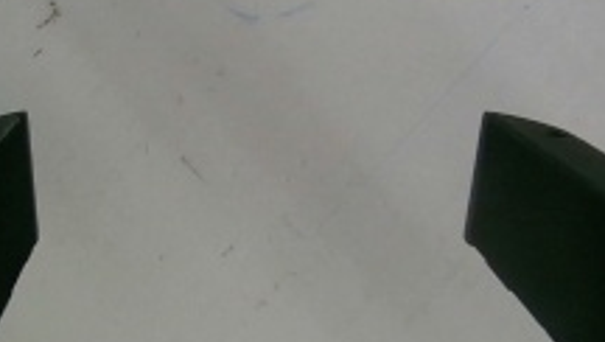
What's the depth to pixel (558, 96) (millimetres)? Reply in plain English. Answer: Pixel (558, 96) sits about 290 millimetres away.
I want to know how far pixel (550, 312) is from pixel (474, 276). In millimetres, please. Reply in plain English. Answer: Straight line: 197 millimetres.
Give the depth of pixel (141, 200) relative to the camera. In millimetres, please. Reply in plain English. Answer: Close to 268 millimetres.
